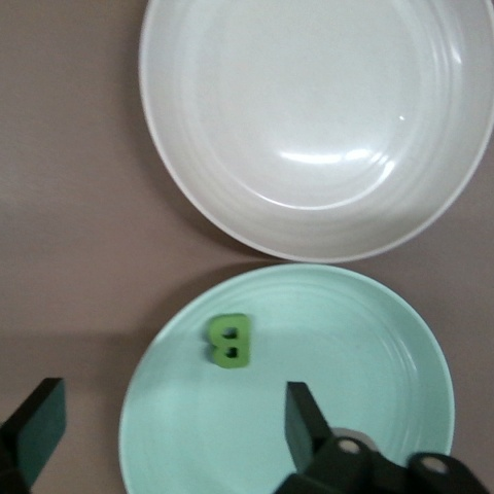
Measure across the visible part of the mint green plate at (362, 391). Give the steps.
Actual size: about 18.6 cm
Opposite edges: (122, 411), (438, 345)
Size in the image = sqrt((438 - 122)^2 + (411 - 345)^2) = 323 px
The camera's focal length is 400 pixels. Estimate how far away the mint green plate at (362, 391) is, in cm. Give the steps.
Distance from the camera = focal length * actual size / size in the image = 400 * 18.6 / 323 = 23.0 cm
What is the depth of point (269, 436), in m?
0.247
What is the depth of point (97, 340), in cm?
23.5
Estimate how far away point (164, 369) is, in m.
0.229
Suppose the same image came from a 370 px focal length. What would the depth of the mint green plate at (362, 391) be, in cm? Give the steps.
Distance from the camera = focal length * actual size / size in the image = 370 * 18.6 / 323 = 21.3 cm
